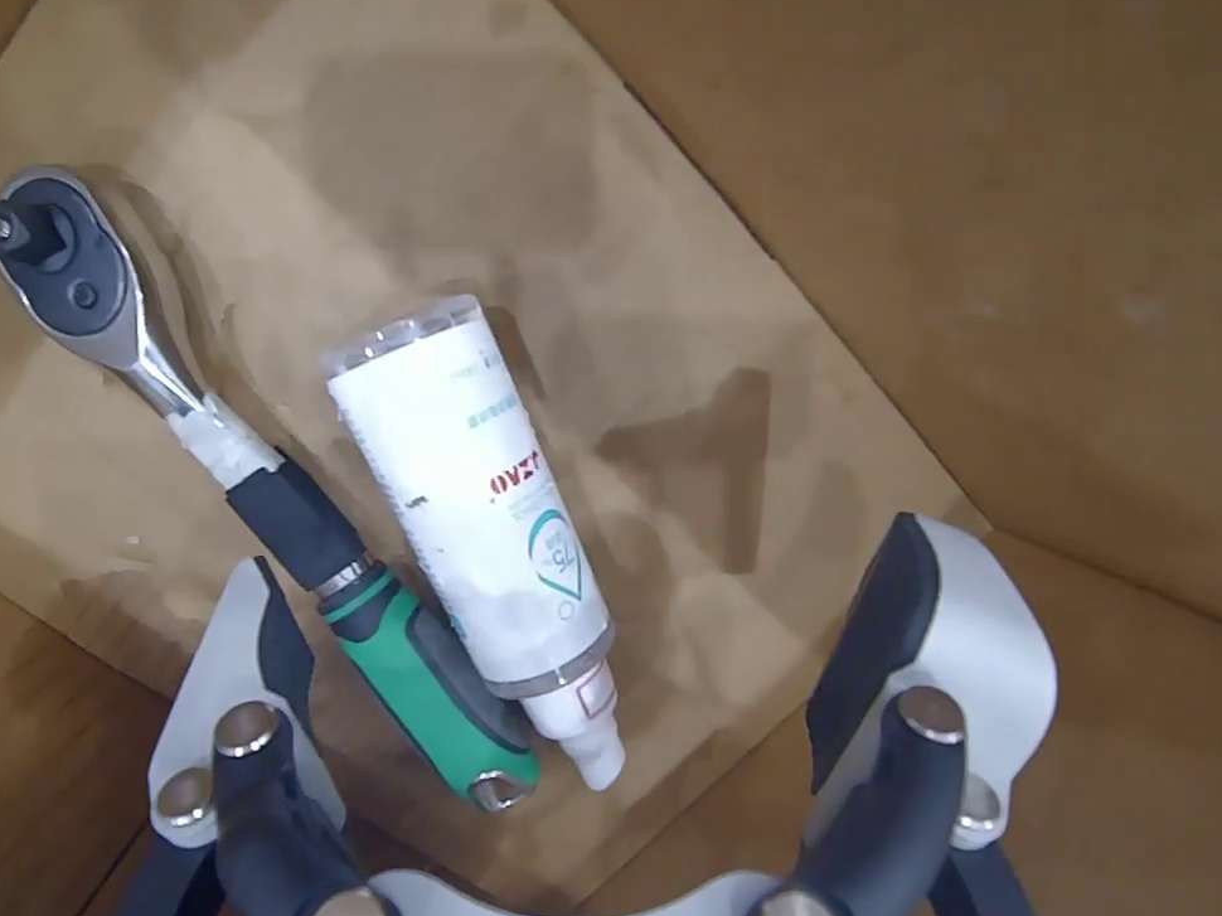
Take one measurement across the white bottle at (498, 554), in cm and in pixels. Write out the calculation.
Real size ≈ 3.6 cm
Edges: (432, 584), (569, 522)
Size in pixels = √((569 - 432)² + (584 - 522)²) = 150 px
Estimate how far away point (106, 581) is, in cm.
16.8
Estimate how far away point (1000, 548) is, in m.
0.201
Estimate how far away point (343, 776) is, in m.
0.197
